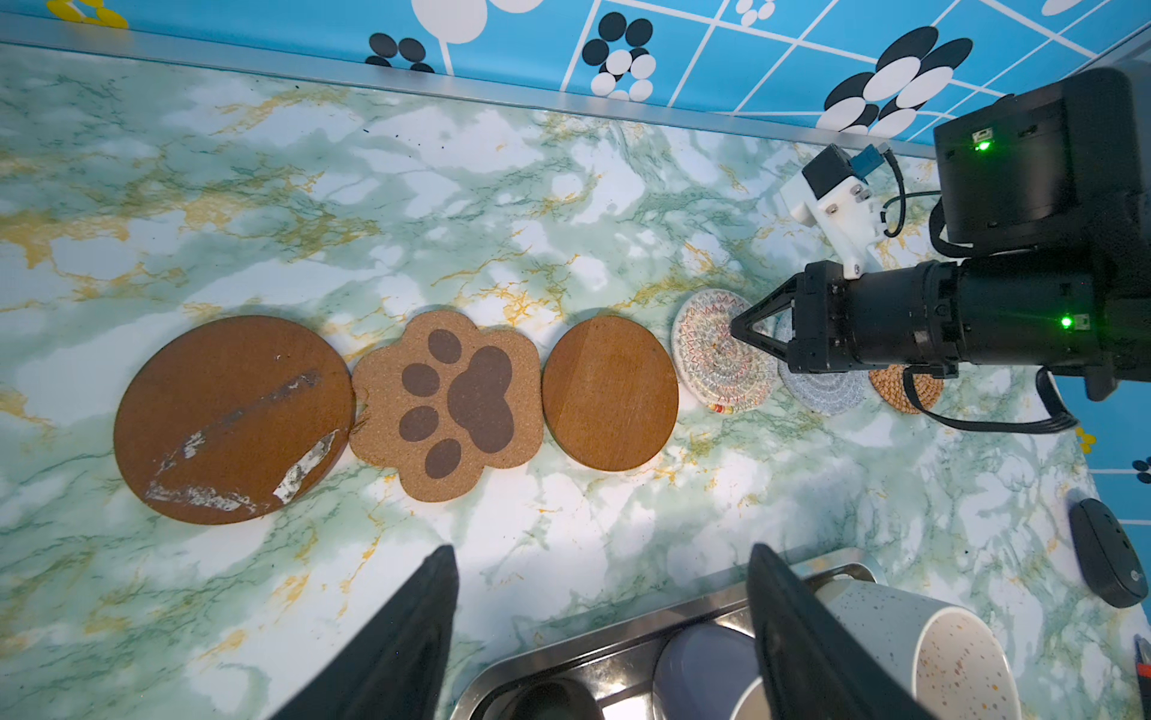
Question: Which edge of the image, right or left, should be trimmed inward to remove the speckled cream cup while keeping the cork paw?
Answer: right

Question: If you numbered the speckled cream cup and the cork paw from right to left, which would get number 1: the cork paw or the speckled cream cup?
Answer: the speckled cream cup

Question: Which of the cork paw or the speckled cream cup leaves more empty space between itself and the bottom of the image?
Answer: the cork paw

